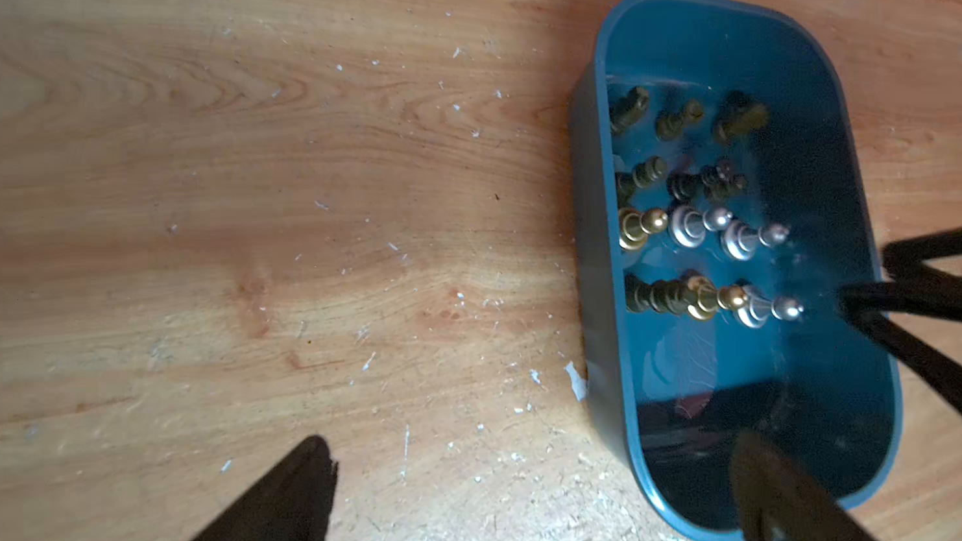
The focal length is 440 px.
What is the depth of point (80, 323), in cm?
17.8
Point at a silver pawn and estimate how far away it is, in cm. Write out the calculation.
Pixel: (744, 239)
Edge pixels: (720, 238), (782, 243)
Apparent size = sqrt((782 - 720)**2 + (243 - 238)**2) = 62 px
True size ~ 4.0 cm
Distance from the camera = focal length * true size / apparent size = 440 * 4.0 / 62 = 28.4 cm
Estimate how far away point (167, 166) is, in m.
0.20
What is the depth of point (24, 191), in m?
0.18
